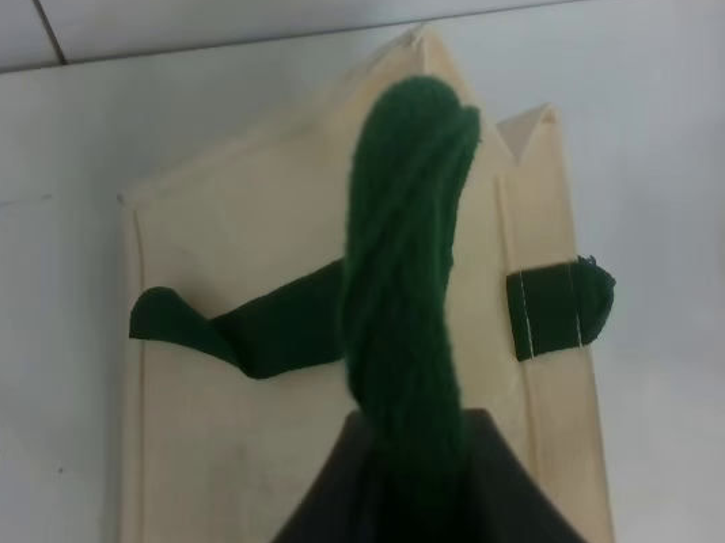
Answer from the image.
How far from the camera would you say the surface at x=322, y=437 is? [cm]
42.7
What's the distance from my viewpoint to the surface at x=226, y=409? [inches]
16.9
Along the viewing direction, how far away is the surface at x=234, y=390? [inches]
16.9
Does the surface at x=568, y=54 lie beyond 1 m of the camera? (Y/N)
N
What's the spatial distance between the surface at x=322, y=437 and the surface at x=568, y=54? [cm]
27.3
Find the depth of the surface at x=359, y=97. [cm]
46.4
